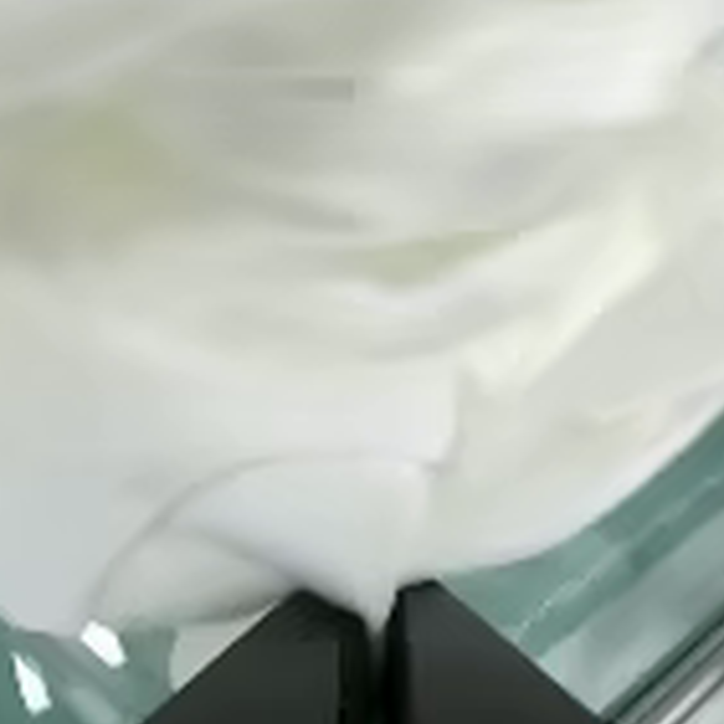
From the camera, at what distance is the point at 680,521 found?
1.610 ft

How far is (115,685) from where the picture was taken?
29.7 cm

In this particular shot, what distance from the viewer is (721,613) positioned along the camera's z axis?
53.4cm

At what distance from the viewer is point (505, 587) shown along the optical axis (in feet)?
1.357

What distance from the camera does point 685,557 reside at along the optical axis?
499 millimetres

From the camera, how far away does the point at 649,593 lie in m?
0.484
